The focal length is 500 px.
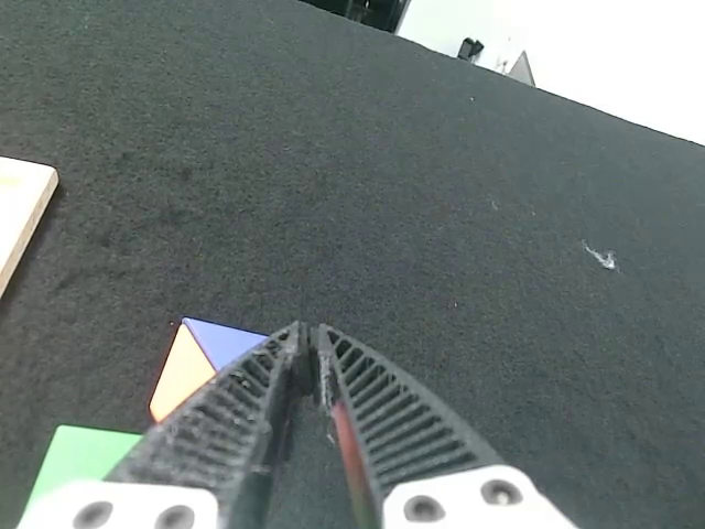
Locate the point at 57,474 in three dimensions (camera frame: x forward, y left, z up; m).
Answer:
(0.154, 0.089, -0.067)

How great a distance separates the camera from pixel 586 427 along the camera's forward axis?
0.213 m

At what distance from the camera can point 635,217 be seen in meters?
0.310

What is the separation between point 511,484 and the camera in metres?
0.080

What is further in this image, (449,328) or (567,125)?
(567,125)

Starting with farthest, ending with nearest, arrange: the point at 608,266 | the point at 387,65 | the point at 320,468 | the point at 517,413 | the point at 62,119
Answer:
the point at 387,65, the point at 608,266, the point at 62,119, the point at 517,413, the point at 320,468

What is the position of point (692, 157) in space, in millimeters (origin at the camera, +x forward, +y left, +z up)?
(372, -257, 74)

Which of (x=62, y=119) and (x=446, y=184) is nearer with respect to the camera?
(x=62, y=119)

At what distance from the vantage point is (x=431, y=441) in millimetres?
91

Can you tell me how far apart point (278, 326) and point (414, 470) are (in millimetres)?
126

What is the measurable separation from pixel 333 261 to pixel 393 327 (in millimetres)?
41

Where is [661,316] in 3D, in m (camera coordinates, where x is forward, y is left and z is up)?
(0.264, -0.165, -0.032)

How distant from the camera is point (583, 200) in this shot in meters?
0.307

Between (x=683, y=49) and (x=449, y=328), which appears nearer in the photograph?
(x=449, y=328)

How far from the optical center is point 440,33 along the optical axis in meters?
1.158

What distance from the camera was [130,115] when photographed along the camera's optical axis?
253mm

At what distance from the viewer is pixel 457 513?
0.244ft

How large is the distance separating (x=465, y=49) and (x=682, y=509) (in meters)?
1.099

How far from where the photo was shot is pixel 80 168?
22.7 centimetres

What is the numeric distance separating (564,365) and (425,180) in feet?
0.389

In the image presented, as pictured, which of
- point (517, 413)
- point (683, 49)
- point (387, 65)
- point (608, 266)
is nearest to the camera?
point (517, 413)

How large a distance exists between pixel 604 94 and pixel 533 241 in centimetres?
63.6

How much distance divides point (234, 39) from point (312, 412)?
237mm
